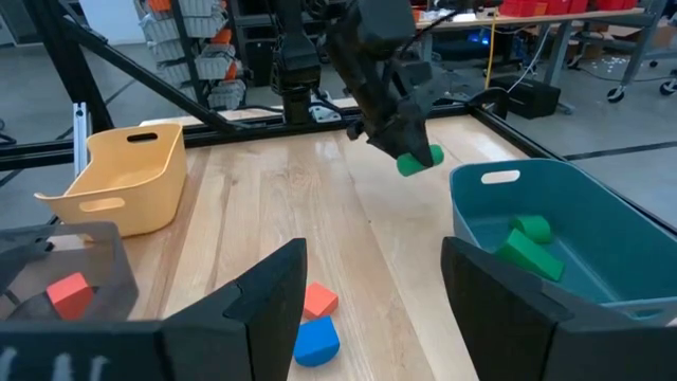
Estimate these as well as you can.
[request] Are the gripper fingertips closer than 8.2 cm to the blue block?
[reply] Nope
